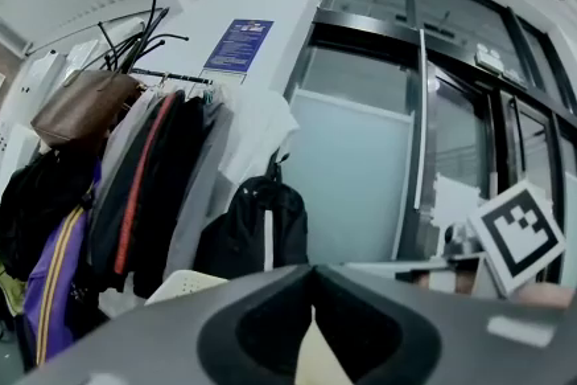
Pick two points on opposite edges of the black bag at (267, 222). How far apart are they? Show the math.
True size ≈ 33.0 cm
Edge pixels: (201, 236), (305, 215)
Size in the image = √((305 − 201)² + (236 − 215)²) = 106 px
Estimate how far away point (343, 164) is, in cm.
124.3
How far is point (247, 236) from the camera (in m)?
0.494
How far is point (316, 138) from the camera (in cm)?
129.4
